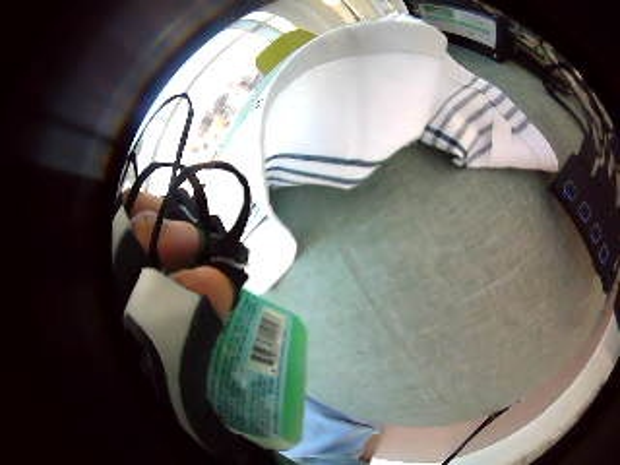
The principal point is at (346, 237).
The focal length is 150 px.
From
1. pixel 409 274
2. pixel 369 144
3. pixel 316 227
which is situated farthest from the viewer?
pixel 316 227

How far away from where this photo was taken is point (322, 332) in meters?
0.14

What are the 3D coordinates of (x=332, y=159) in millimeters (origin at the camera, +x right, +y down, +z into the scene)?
(-8, -45, 78)

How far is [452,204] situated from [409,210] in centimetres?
2.9

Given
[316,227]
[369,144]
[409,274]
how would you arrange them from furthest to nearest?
[316,227]
[409,274]
[369,144]

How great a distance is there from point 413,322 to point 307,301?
0.11 metres

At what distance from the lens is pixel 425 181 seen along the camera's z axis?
89 millimetres

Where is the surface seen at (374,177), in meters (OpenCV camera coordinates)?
(0.022, -0.046, 0.107)

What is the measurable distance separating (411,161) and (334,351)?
0.19m

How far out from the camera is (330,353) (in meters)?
0.14

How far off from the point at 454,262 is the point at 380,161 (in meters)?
0.08

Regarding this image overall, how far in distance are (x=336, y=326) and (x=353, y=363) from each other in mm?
48

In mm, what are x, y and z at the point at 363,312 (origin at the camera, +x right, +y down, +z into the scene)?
(14, 64, 115)

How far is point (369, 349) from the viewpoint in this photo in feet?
0.37

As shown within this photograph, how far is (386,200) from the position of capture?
10.4 cm

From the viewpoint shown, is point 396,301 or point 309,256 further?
point 309,256

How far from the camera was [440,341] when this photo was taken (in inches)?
3.27

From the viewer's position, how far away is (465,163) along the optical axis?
2.73 inches

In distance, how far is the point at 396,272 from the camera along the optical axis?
0.10 m

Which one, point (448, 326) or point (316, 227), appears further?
point (316, 227)

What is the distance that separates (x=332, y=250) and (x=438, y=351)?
12.5cm

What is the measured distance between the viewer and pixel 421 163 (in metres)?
0.09
